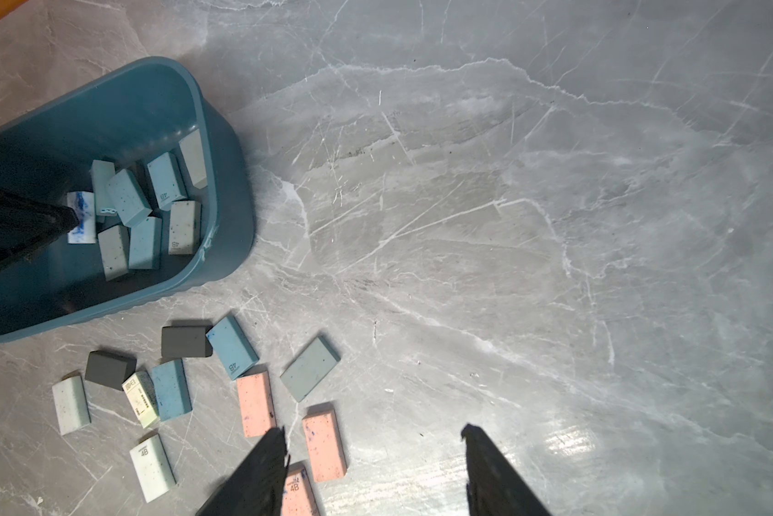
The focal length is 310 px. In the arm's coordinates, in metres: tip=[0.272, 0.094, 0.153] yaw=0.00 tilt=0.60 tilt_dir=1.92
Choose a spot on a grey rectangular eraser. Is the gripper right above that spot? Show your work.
Grey rectangular eraser: pixel (316, 362)
Where the gripper would land: (419, 360)
Error right in the picture ≈ -0.078 m
Error up in the picture ≈ -0.003 m
Picture right, in the arm's axes = (cos(yaw), sin(yaw)) = (cos(0.00), sin(0.00)) = (1.000, 0.000)
Picture up, in the arm's axes = (-sin(yaw), cos(yaw)) = (0.000, 1.000)
Move = error right × picture right + error up × picture up = -0.078 × (1.000, 0.000) + (-0.003) × (0.000, 1.000) = (-0.078, -0.003) m
New position = tip + move = (0.272, 0.094) + (-0.078, -0.003) = (0.194, 0.091) m
Length of the move = √((-0.078)² + (-0.003)²) = 0.078 m
Lined up (within 0.02 m)? 0.078 ≥ 0.02, so no
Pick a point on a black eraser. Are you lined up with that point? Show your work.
Black eraser: pixel (108, 368)
Where the gripper would land: (419, 360)
Error right in the picture ≈ -0.279 m
Error up in the picture ≈ -0.018 m
Picture right, in the arm's axes = (cos(yaw), sin(yaw)) = (cos(0.00), sin(0.00)) = (1.000, 0.000)
Picture up, in the arm's axes = (-sin(yaw), cos(yaw)) = (0.000, 1.000)
Move = error right × picture right + error up × picture up = -0.279 × (1.000, 0.000) + (-0.018) × (0.000, 1.000) = (-0.279, -0.018) m
New position = tip + move = (0.272, 0.094) + (-0.279, -0.018) = (-0.007, 0.076) m
Length of the move = √((-0.279)² + (-0.018)²) = 0.280 m
Lined up (within 0.02 m)? 0.280 ≥ 0.02, so no
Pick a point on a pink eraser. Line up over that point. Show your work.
Pink eraser: pixel (319, 425)
Where the gripper would land: (419, 360)
Error right in the picture ≈ -0.075 m
Error up in the picture ≈ -0.047 m
Picture right, in the arm's axes = (cos(yaw), sin(yaw)) = (cos(0.00), sin(0.00)) = (1.000, 0.000)
Picture up, in the arm's axes = (-sin(yaw), cos(yaw)) = (0.000, 1.000)
Move = error right × picture right + error up × picture up = -0.075 × (1.000, 0.000) + (-0.047) × (0.000, 1.000) = (-0.075, -0.047) m
New position = tip + move = (0.272, 0.094) + (-0.075, -0.047) = (0.197, 0.047) m
Length of the move = √((-0.075)² + (-0.047)²) = 0.089 m
Already lined up (within 0.02 m)? 0.089 ≥ 0.02, so no
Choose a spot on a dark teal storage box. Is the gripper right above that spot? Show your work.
Dark teal storage box: pixel (126, 117)
Where the gripper would land: (419, 360)
Error right in the picture ≈ -0.248 m
Error up in the picture ≈ 0.187 m
Picture right, in the arm's axes = (cos(yaw), sin(yaw)) = (cos(0.00), sin(0.00)) = (1.000, 0.000)
Picture up, in the arm's axes = (-sin(yaw), cos(yaw)) = (0.000, 1.000)
Move = error right × picture right + error up × picture up = -0.248 × (1.000, 0.000) + 0.187 × (0.000, 1.000) = (-0.248, 0.187) m
New position = tip + move = (0.272, 0.094) + (-0.248, 0.187) = (0.024, 0.281) m
Length of the move = √((-0.248)² + 0.187²) = 0.311 m
Lined up (within 0.02 m)? 0.311 ≥ 0.02, so no
